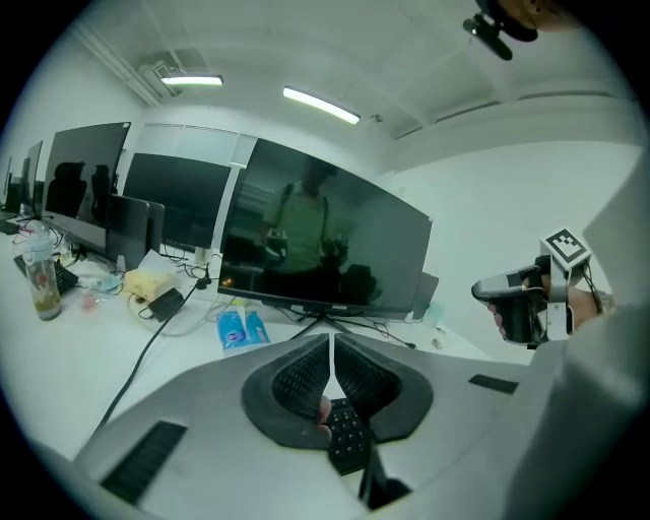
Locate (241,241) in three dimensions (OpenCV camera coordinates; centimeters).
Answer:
(-18.3, -3.7, 30.0)

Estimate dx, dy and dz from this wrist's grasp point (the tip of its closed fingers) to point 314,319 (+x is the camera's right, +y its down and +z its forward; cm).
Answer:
(-5.2, 15.4, 39.0)

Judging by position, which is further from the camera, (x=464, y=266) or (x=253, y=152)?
(x=464, y=266)

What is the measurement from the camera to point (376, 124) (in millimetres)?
2598

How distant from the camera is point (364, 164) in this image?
278.9cm

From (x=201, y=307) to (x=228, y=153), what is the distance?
2.972 meters

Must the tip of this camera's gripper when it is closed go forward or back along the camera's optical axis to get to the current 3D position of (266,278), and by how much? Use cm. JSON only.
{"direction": "forward", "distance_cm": 21.8}

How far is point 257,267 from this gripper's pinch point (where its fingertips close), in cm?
26.6

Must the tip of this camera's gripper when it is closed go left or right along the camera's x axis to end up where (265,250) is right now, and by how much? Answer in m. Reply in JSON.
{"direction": "left", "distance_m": 0.142}

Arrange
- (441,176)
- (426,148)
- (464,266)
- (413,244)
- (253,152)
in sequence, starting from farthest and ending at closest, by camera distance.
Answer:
1. (426,148)
2. (441,176)
3. (464,266)
4. (413,244)
5. (253,152)

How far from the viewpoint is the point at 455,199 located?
53.95 inches

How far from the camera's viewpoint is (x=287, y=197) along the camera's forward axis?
321 millimetres

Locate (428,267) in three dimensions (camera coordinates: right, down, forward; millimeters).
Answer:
(1141, 102, 1555)

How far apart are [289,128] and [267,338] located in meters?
3.248

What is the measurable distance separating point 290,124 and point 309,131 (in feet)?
1.188

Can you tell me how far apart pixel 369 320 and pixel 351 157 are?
309.3cm

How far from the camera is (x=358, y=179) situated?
0.374 meters

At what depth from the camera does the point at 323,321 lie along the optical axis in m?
0.486

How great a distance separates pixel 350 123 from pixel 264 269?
3550 mm

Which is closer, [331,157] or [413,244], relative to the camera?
[413,244]

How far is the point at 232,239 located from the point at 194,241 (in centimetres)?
42.8

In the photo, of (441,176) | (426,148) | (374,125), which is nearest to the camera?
(441,176)

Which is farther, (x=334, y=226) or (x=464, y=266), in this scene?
(x=464, y=266)

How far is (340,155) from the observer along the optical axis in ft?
8.637

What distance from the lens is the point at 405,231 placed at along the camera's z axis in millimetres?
453

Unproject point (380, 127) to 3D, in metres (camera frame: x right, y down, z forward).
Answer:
(1.155, -2.866, 2.638)

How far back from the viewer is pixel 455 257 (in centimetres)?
127.9
